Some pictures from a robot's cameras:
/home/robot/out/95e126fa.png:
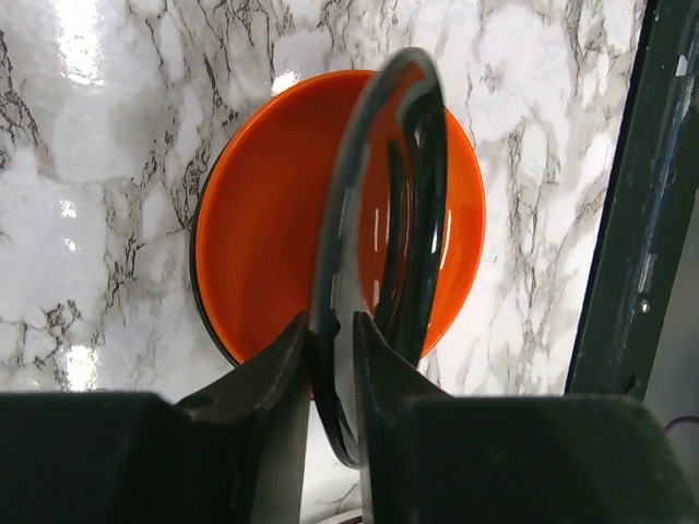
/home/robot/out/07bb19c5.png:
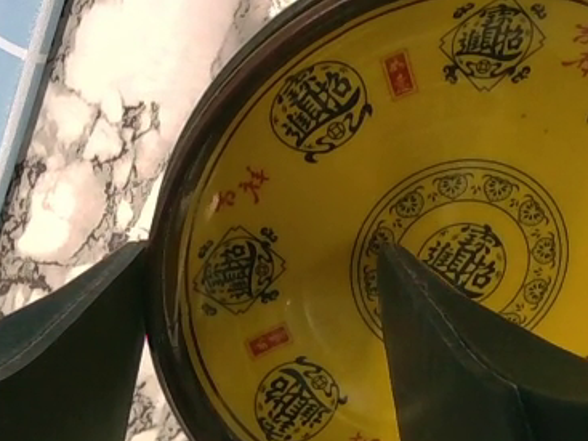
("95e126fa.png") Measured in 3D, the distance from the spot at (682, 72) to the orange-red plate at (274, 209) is 37.1 centimetres.
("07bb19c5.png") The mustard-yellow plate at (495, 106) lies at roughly 14.1 centimetres from the camera.
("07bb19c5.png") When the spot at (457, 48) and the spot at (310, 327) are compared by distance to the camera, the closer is the spot at (457, 48).
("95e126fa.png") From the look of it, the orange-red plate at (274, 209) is 18.4 centimetres from the camera.
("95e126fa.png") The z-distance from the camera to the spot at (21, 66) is 14.9 centimetres.
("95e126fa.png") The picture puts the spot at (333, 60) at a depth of 20.4 centimetres.
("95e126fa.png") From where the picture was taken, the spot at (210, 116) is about 18.2 centimetres away.
